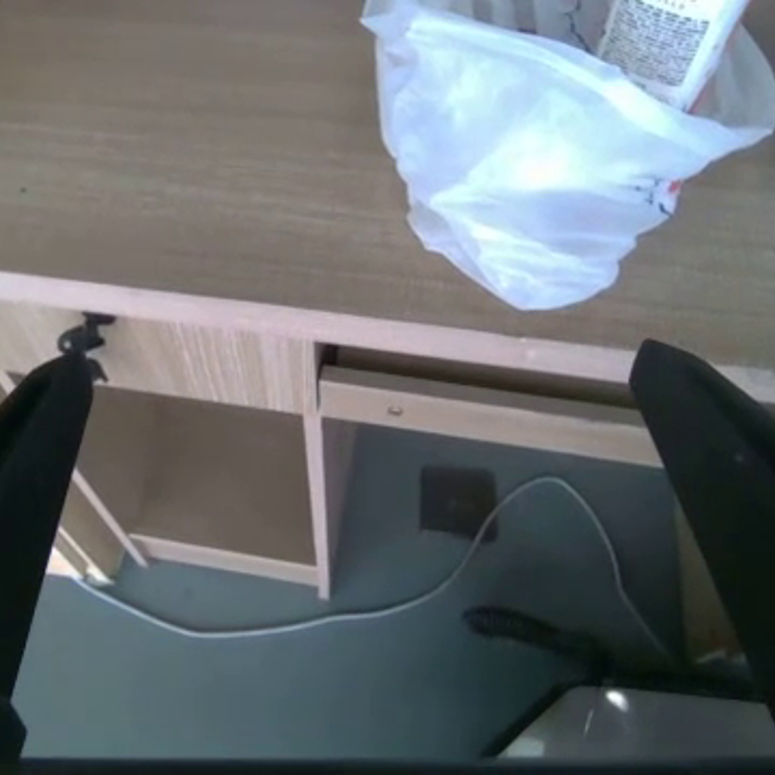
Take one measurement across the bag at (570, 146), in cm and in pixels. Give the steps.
Physical size ~ 12.3 cm
Edges: (570, 46), (570, 304)
Apparent size = 304 - 46 = 258 px
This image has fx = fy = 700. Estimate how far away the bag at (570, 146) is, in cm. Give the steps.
Distance = focal length * physical size / apparent size = 700 * 12.3 / 258 = 33.4 cm
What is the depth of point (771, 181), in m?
0.41
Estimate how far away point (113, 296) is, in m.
0.42
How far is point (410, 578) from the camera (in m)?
1.02
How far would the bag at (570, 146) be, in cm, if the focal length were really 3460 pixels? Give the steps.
Distance = focal length * physical size / apparent size = 3460 * 12.3 / 258 = 165.0 cm
